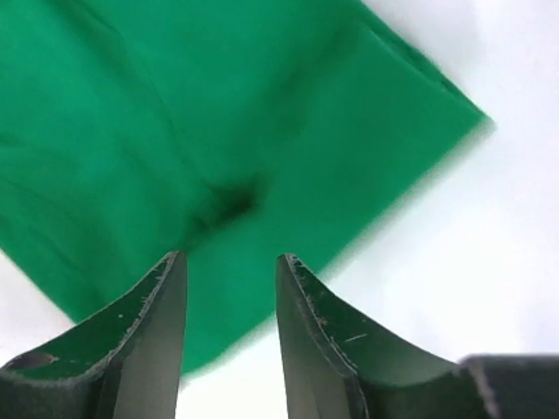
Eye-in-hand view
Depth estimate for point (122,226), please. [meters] That's 0.27 m.
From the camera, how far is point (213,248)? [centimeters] The camera is 24 cm from point (213,248).
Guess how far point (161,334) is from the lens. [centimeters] The depth is 10 cm.
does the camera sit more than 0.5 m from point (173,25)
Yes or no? No.
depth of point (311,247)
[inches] It's 9 in away.
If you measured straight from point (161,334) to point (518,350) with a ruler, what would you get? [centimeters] It's about 18 cm.
